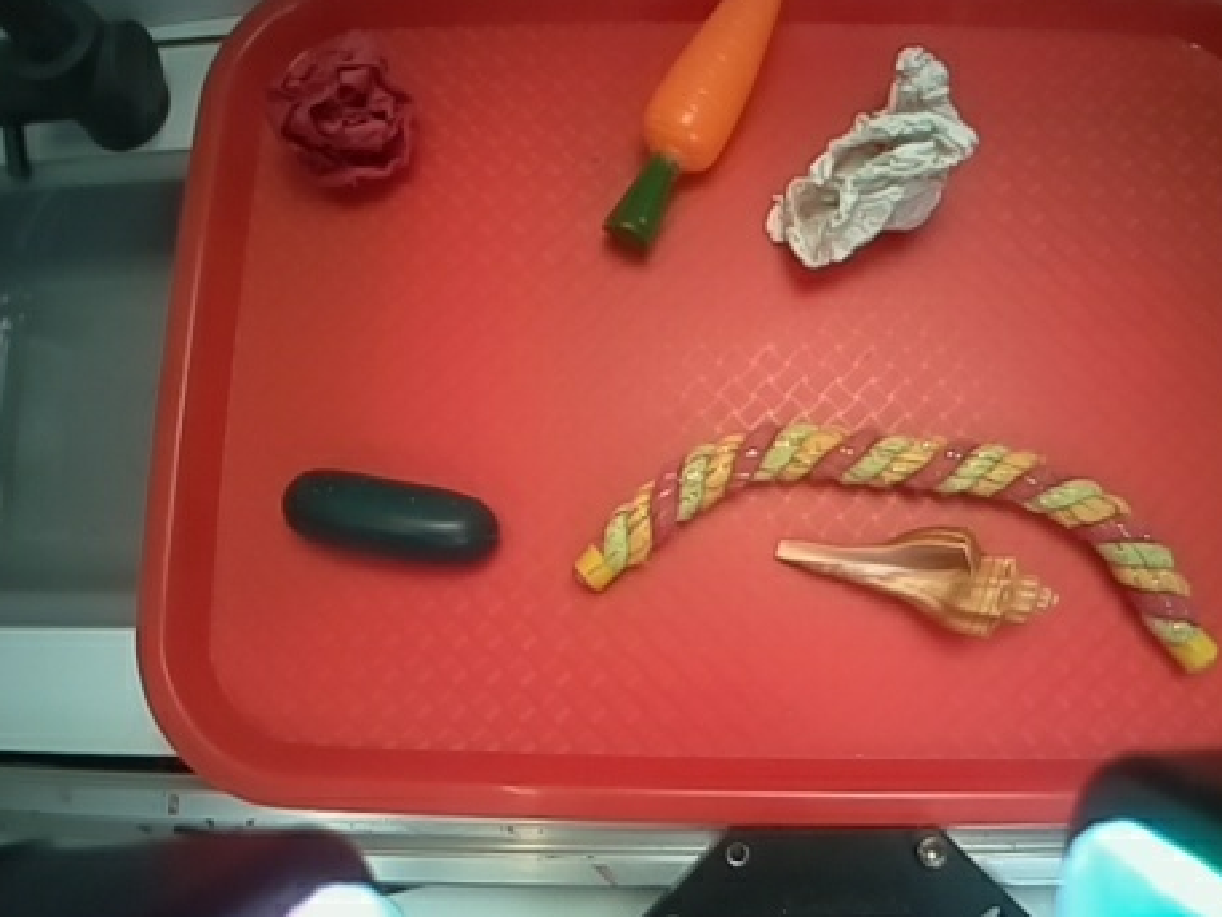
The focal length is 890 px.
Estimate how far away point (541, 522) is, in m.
0.27
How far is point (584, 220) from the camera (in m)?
0.28
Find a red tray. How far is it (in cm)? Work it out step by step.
Location: (766, 771)
Endpoints: (764, 70), (764, 822)
Size in the image = 822 − 70 = 752 px
True size ≈ 23.8 cm
Depth = focal length × true size ÷ size in the image = 890 × 23.8 ÷ 752 = 28.2 cm
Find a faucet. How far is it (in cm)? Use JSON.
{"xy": [41, 49], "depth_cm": 24.2}
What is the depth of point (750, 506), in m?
0.27
